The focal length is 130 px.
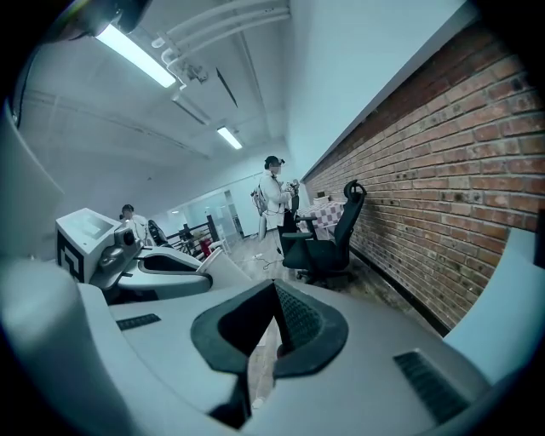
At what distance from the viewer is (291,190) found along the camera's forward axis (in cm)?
173.2

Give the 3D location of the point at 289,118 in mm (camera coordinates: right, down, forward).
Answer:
(284, -2113, 2404)

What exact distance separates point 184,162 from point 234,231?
10.349ft

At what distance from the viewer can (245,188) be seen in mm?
4206

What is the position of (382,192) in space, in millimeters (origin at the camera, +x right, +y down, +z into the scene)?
(830, -186, 824)

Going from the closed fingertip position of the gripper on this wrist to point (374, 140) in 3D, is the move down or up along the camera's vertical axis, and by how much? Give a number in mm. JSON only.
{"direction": "up", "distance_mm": 605}

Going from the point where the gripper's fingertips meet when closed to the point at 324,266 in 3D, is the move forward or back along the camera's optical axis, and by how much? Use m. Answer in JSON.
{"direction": "forward", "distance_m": 0.887}

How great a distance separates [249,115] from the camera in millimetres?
2465

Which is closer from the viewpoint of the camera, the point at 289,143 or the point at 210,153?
the point at 289,143

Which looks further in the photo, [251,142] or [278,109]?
[251,142]

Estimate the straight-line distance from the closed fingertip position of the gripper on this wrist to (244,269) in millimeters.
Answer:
2326

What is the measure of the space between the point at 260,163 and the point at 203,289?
4.363 meters

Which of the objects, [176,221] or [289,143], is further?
[176,221]

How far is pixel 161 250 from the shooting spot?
0.458ft

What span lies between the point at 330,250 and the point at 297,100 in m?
2.060

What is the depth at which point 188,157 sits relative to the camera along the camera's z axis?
144.92 inches

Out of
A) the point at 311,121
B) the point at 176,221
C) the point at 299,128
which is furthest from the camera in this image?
the point at 176,221

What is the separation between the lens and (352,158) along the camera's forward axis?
110.5 centimetres

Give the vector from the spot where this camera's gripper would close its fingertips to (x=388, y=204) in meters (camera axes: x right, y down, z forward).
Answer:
(0.863, -0.137, 0.686)

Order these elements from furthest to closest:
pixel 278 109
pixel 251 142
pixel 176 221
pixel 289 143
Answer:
1. pixel 176 221
2. pixel 251 142
3. pixel 289 143
4. pixel 278 109

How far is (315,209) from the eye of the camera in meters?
1.686

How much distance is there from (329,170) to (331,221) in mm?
780

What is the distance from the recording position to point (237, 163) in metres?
4.104

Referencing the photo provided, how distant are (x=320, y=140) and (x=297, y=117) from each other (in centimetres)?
88.8

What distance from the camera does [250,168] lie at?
13.452 feet

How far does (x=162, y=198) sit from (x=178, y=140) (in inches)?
118.71

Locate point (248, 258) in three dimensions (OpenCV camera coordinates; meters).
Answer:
(-0.591, 0.908, 2.631)
